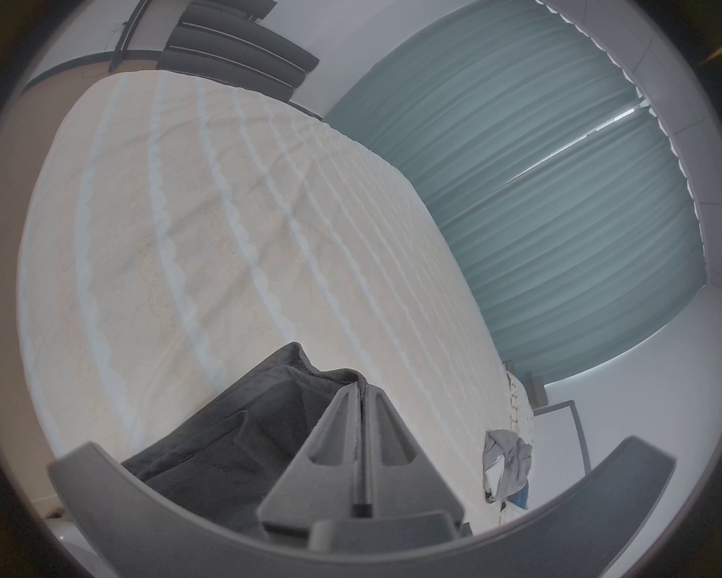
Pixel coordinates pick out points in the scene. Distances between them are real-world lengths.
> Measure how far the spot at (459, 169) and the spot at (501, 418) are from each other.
~1.596 m
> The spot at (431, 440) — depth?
~0.270 m
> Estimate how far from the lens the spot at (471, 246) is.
~1.346 m
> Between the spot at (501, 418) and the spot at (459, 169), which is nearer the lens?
The spot at (501, 418)
